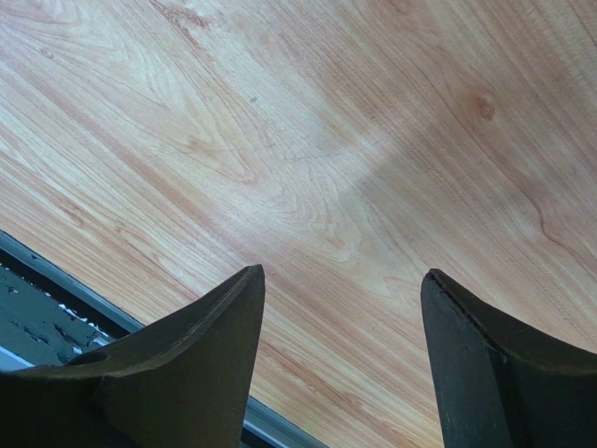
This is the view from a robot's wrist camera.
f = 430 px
<question>Along the viewing direction, how far away is the surface at (x=213, y=55)?</question>
<answer>Approximately 0.164 meters</answer>
<question>Check whether the distance from the camera to the surface at (x=70, y=233) exceeds 0.5 meters.</question>
<answer>No</answer>
<question>When you look at this photo, can you tell me which of the two, the surface at (x=105, y=195) or the surface at (x=39, y=23), is positioned farther away from the camera that took it?</question>
<answer>The surface at (x=105, y=195)</answer>
<question>what is distance of the surface at (x=209, y=442) to the camera</question>
<answer>Approximately 0.095 meters</answer>
<question>What's the distance from my viewpoint to the surface at (x=60, y=135)?</question>
<answer>Approximately 0.217 meters</answer>
